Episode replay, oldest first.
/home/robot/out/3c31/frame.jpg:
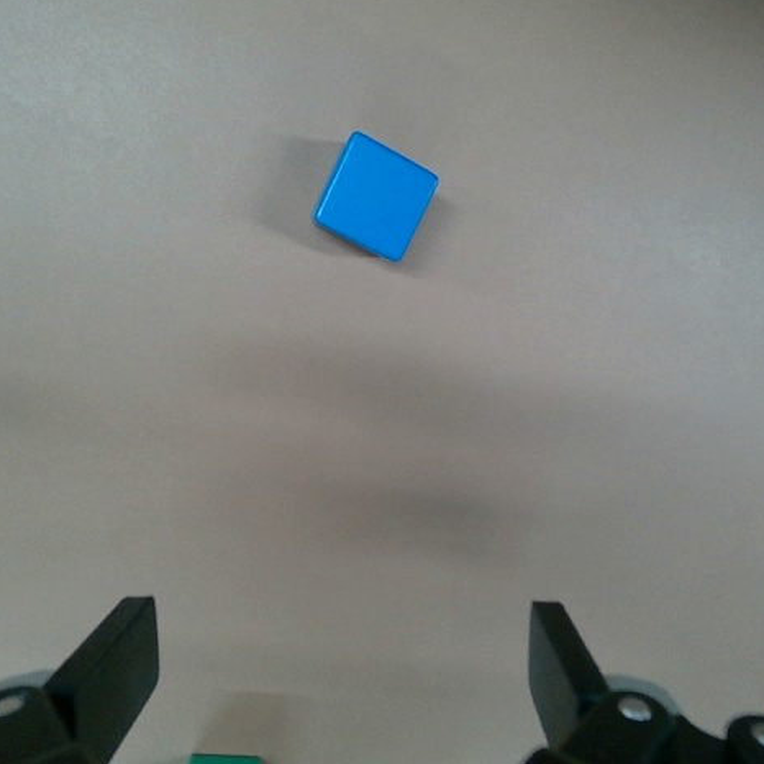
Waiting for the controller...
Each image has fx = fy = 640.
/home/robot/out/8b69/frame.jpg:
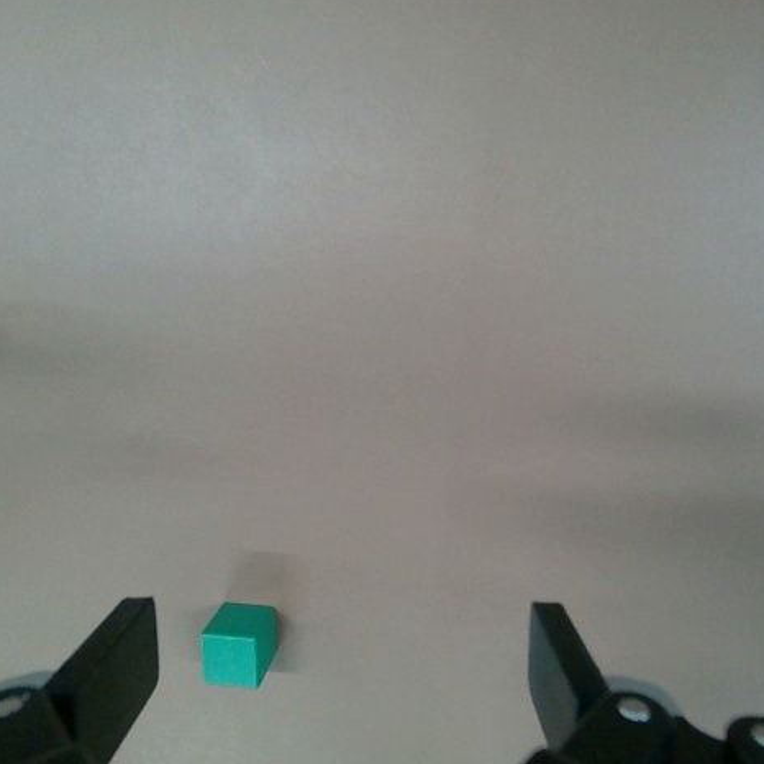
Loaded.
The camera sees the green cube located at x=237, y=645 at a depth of 52.5cm.
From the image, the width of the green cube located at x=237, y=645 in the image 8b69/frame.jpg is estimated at 6.9cm.
